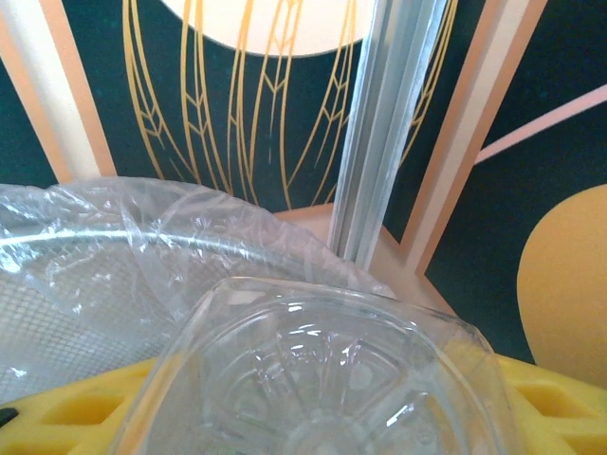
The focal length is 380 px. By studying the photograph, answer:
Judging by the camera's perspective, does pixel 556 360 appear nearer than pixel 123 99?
Yes

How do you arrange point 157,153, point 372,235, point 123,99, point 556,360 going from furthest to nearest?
point 372,235 > point 157,153 > point 123,99 > point 556,360

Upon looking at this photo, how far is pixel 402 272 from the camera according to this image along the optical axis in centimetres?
39.8

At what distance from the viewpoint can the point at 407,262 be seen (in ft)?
1.262

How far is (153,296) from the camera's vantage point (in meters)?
0.141

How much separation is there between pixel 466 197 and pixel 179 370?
0.269 m

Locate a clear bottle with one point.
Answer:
[314, 360]

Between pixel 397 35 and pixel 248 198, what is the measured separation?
0.639ft

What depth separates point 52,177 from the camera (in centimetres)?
28.7

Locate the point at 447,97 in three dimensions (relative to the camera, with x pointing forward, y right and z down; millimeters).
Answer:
(287, 111, -104)

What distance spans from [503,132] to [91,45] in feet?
0.906

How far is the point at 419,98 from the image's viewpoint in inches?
12.36

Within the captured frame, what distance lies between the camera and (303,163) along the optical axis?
371 millimetres

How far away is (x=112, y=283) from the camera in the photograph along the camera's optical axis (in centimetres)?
13.7

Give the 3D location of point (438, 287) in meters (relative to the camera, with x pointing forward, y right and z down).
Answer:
(0.347, 0.126, 0.052)

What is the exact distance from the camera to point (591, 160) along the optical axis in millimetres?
203

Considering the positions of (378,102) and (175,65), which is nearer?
(175,65)

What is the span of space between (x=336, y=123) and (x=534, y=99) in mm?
170
